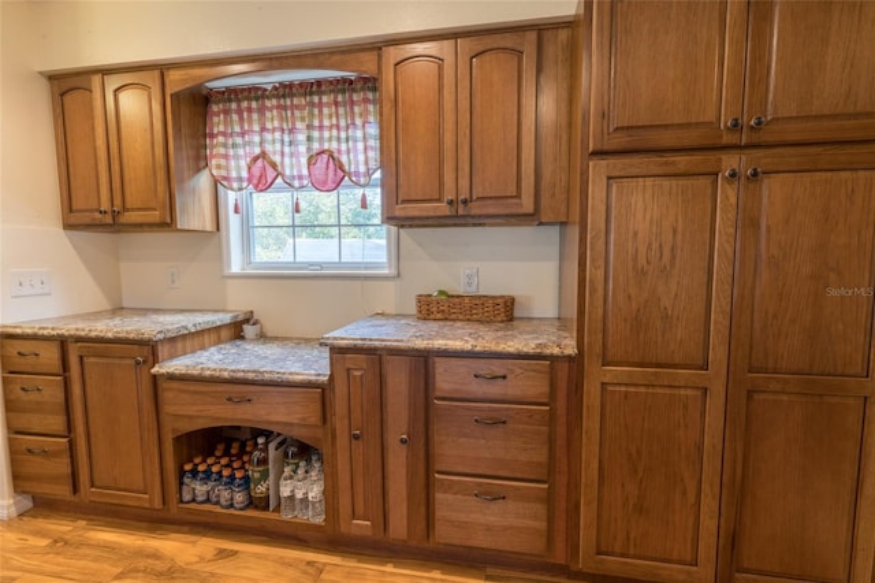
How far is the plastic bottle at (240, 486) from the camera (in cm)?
195.4
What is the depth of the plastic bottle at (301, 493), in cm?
187.1
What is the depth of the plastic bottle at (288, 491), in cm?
187.2
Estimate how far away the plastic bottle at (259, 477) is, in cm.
194.9
